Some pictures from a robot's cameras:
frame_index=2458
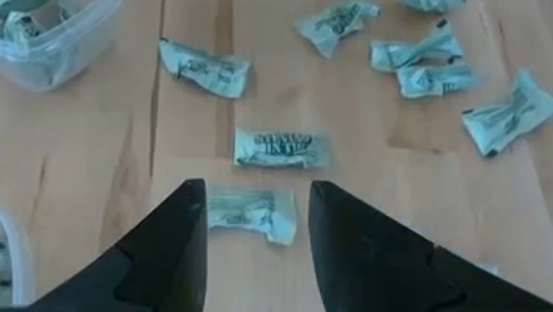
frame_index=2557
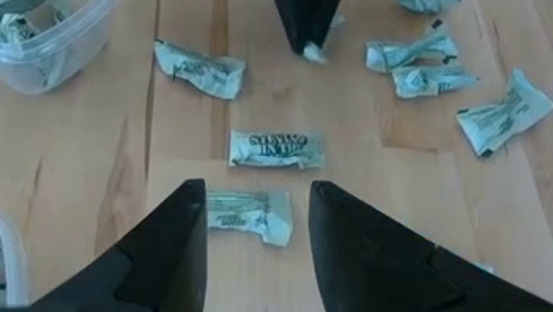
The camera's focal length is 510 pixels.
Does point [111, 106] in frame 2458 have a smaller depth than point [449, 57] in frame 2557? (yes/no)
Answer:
yes
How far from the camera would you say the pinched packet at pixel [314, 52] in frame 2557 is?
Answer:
309 mm
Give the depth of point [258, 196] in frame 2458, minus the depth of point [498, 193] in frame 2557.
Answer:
-41 mm
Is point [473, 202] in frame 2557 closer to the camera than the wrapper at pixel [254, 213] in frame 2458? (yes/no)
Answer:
no
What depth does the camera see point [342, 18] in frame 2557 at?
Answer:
334 mm
